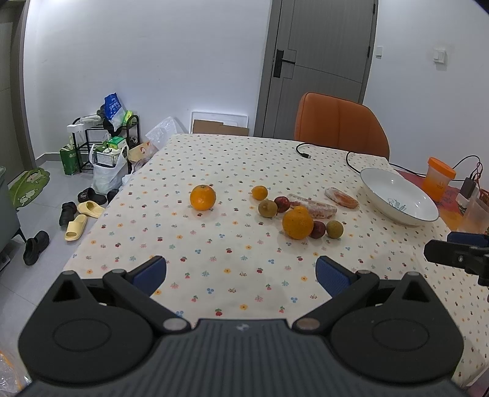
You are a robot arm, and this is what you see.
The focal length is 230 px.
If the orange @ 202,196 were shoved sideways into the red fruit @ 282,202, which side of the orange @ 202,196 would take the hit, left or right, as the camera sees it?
right
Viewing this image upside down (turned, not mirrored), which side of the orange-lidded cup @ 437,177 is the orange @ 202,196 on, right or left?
right
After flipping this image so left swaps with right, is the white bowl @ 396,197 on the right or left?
left
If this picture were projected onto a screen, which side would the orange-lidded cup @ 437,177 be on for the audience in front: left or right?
right
